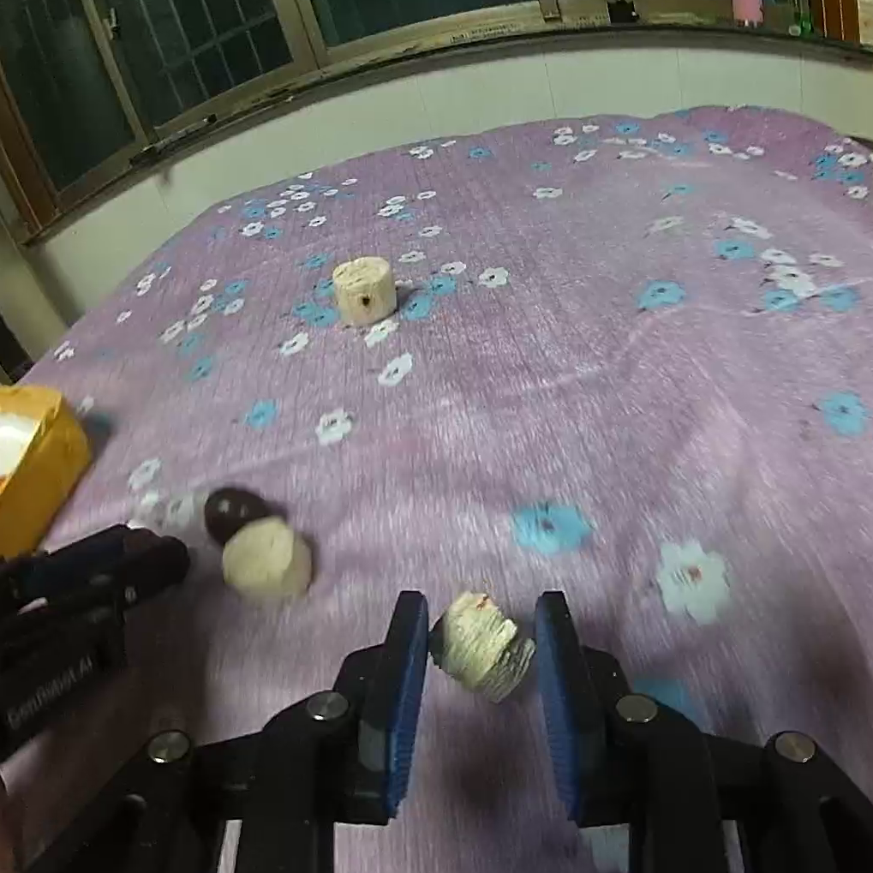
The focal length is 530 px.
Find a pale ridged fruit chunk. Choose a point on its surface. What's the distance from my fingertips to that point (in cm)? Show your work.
Where the fingertips would meet: at (481, 622), depth ≈ 12.9 cm
Pale ridged fruit chunk: at (484, 649), depth ≈ 11.7 cm
Forward = object depth − fingertip depth = 11.7 − 12.9 = -1.2 cm
Right of the fingertips ≈ 0.1 cm
Down from the fingertips ≈ 0.3 cm
Straight-line distance = √(forward² + right² + down²) = √((-1.2)² + 0.1² + 0.3²) = 1.2 cm
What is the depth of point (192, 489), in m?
0.21
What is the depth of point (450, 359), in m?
0.23
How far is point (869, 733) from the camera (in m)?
0.09
